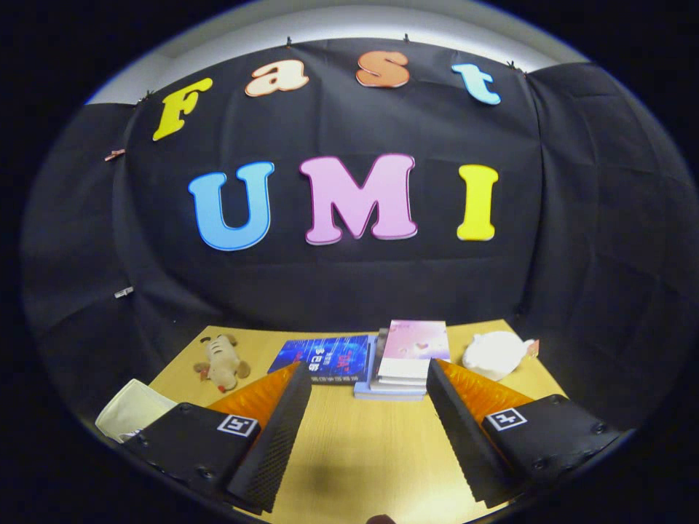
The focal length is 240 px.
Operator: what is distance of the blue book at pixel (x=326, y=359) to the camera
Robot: 0.555m
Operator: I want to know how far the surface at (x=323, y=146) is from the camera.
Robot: 0.668m
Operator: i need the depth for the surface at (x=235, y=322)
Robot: 0.907m
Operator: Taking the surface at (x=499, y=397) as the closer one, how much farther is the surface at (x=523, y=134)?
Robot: 0.513m
